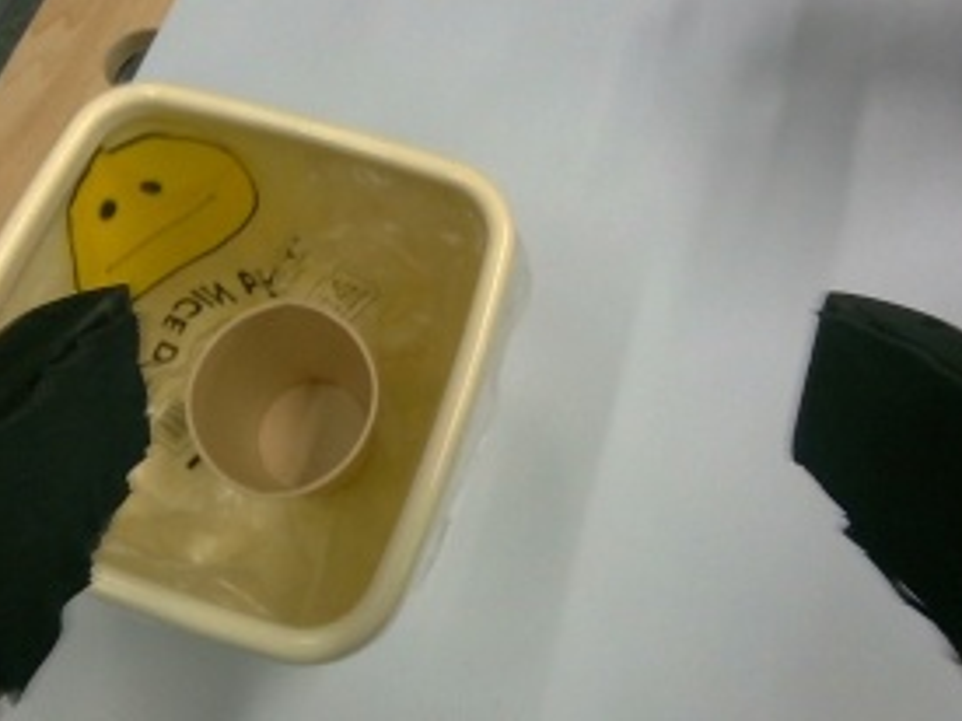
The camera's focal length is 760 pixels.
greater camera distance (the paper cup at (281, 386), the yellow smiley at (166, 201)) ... The paper cup
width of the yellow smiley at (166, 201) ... 69 millimetres
